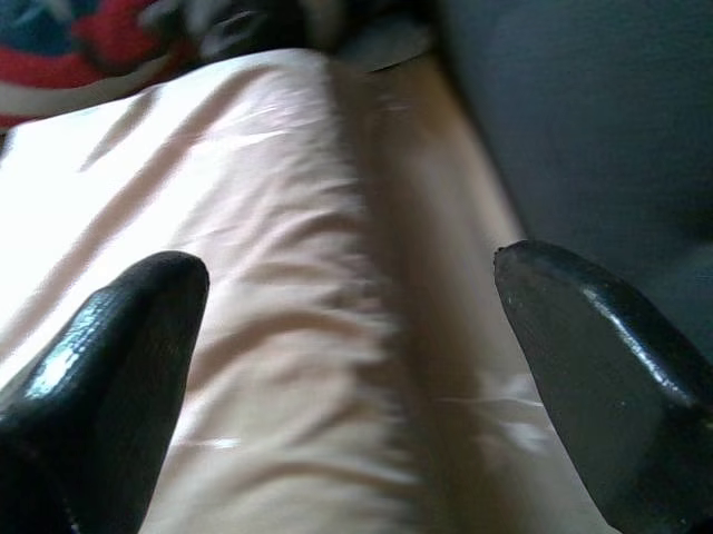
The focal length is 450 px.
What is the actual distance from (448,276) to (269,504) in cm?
26.8

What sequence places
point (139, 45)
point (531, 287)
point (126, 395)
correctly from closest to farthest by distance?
point (126, 395), point (531, 287), point (139, 45)

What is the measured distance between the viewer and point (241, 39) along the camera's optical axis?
46.4 centimetres

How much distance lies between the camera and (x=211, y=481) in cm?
20.7

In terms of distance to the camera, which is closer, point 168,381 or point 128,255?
point 168,381

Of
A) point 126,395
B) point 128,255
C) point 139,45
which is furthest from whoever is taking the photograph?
point 139,45

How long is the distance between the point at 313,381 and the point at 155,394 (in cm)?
16.2

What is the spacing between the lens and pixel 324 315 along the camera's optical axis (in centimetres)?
25.4

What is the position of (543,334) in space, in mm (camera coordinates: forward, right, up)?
(85, 36, -14)

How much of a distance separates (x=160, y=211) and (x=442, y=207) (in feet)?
0.89

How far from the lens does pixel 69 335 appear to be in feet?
0.20

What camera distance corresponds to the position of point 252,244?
0.29 metres

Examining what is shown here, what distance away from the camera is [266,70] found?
42.4 centimetres

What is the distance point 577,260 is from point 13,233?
1.477 feet

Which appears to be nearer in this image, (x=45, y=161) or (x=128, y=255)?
(x=128, y=255)

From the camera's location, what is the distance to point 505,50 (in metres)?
0.36

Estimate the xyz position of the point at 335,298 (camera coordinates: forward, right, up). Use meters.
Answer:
(0.264, -0.010, -0.021)

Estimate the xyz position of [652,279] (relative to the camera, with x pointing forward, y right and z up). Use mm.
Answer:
(228, 154, -9)

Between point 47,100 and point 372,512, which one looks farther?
point 47,100

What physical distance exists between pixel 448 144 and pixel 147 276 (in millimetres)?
484

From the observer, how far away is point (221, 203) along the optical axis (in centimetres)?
33.0

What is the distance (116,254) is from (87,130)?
213 millimetres

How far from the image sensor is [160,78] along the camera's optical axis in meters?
0.61
